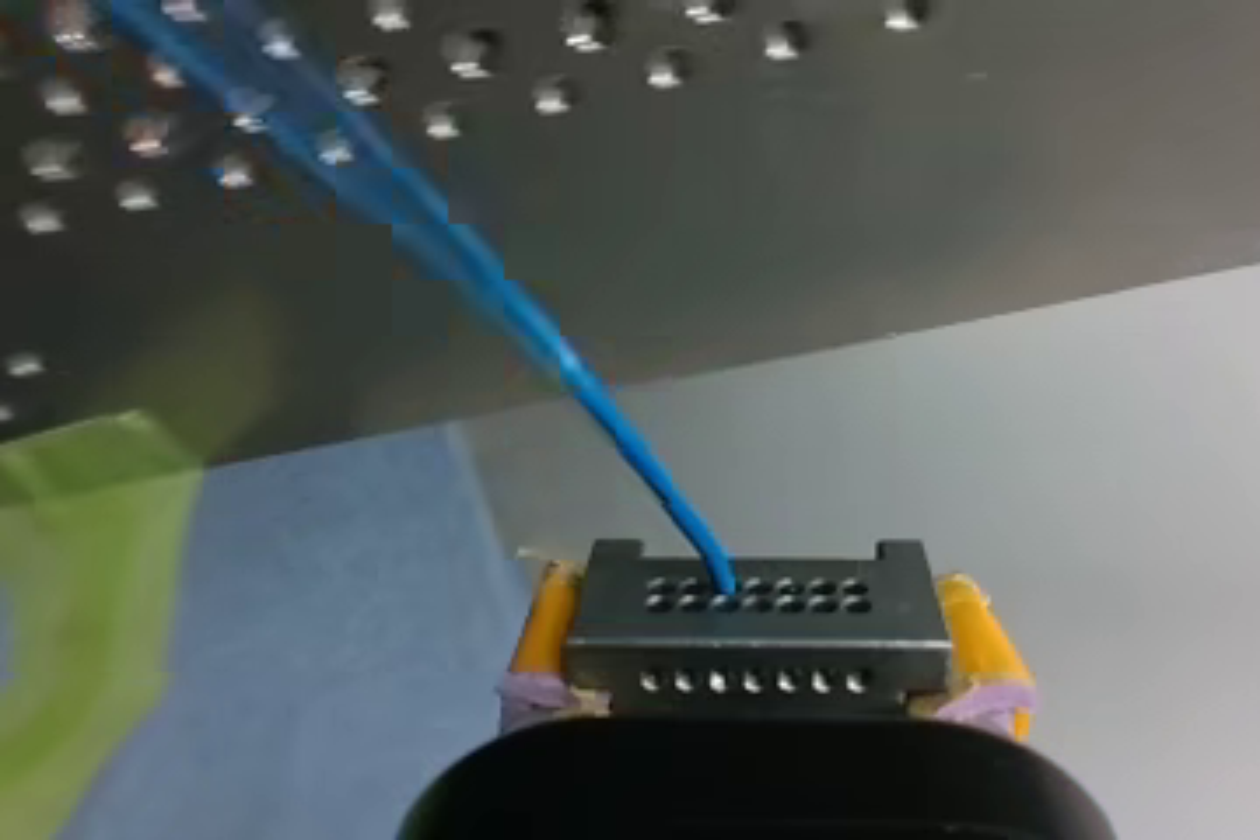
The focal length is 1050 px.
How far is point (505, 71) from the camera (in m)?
0.178
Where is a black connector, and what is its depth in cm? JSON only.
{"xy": [754, 663], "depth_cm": 12.3}
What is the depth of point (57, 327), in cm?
21.5
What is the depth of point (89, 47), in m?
0.174
